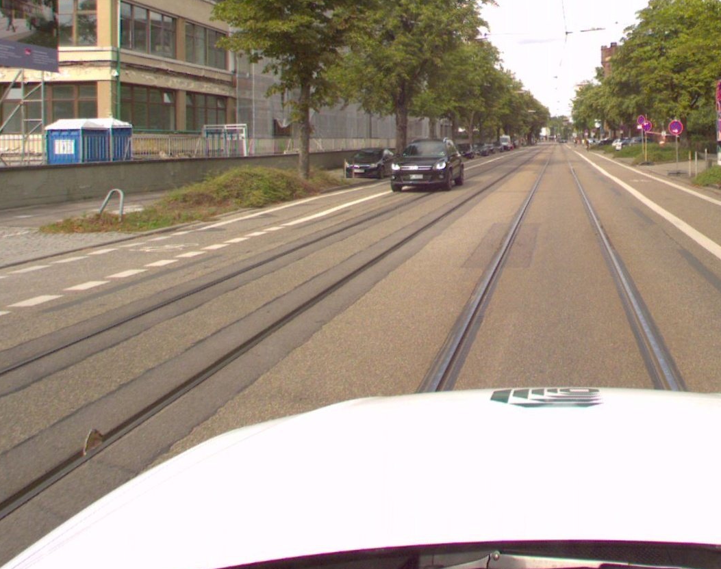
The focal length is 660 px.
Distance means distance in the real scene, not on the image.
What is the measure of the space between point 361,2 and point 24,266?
1641 centimetres

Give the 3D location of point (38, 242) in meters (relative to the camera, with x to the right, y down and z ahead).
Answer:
(-5.24, -0.86, 13.30)

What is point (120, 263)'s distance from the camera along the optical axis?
10367 millimetres

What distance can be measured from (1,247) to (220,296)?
22.6 feet

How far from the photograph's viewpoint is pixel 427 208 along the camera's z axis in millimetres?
15109

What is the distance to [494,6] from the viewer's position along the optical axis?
105 feet

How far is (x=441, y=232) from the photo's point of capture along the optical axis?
11.0 meters

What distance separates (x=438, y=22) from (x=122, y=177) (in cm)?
1754

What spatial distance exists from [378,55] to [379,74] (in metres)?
1.03

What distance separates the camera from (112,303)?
24.8 ft

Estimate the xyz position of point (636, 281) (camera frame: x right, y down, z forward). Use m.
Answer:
(2.90, 0.04, 6.72)

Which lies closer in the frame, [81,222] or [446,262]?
[446,262]

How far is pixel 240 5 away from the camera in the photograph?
22454 mm

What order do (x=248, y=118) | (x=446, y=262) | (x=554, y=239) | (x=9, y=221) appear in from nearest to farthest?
1. (x=446, y=262)
2. (x=554, y=239)
3. (x=9, y=221)
4. (x=248, y=118)

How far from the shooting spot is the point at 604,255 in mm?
8236

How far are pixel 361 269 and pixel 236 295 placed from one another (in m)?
1.64

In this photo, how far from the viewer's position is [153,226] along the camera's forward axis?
49.4 ft

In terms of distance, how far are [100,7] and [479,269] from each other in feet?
108

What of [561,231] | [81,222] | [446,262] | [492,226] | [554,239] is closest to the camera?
[446,262]

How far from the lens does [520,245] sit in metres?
9.39

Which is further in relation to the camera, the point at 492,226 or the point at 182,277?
the point at 492,226

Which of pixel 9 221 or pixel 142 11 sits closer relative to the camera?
pixel 9 221

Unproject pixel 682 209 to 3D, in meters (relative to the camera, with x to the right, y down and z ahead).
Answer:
(6.84, -1.39, 13.12)
